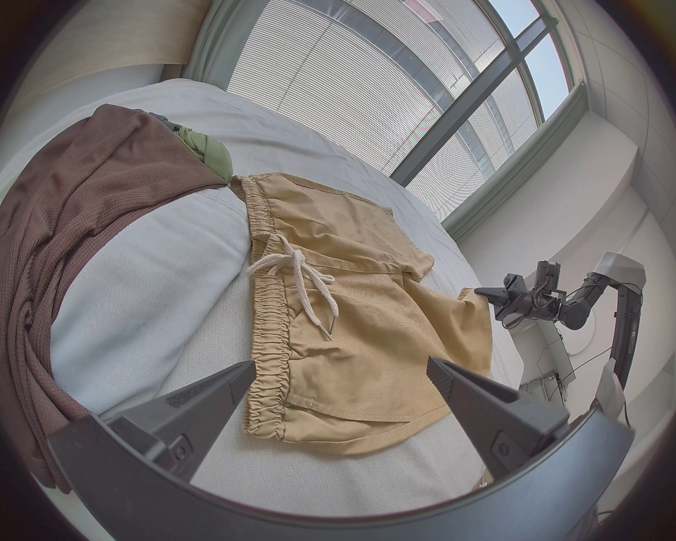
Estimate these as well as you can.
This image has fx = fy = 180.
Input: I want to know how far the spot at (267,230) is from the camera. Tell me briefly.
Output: Somewhere near 20.2 centimetres.
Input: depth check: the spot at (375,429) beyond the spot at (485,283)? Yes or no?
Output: No.
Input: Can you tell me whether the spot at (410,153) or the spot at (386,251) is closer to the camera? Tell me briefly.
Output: The spot at (386,251) sits closer.
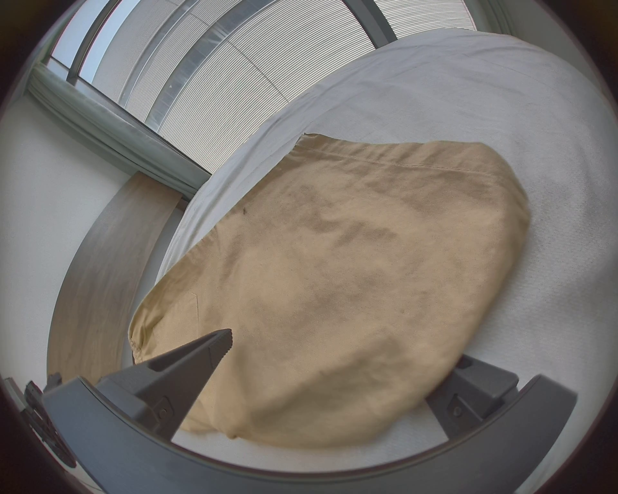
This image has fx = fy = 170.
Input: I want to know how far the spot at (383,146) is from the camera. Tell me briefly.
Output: Somewhere near 11.9 centimetres.
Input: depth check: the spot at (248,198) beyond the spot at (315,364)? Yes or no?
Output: Yes.
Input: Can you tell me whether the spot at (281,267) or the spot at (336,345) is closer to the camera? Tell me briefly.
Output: The spot at (336,345) sits closer.
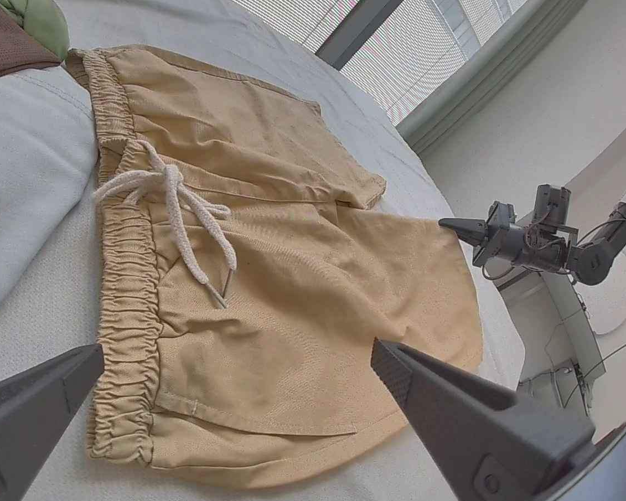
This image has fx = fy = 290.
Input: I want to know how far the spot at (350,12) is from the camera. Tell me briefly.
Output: Somewhere near 113.7 centimetres.
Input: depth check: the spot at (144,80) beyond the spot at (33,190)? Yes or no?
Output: Yes.
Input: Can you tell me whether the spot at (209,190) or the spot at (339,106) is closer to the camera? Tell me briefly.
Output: The spot at (209,190) sits closer.
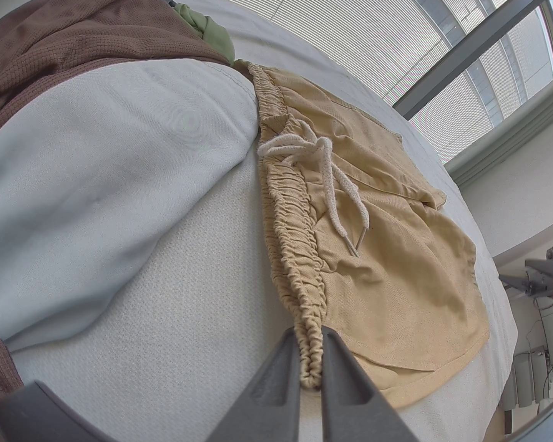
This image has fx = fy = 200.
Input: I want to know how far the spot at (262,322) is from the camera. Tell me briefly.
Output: Somewhere near 10.0 centimetres.
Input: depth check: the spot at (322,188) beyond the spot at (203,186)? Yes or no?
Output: Yes.
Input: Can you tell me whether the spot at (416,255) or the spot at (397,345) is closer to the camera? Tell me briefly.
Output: The spot at (397,345) sits closer.
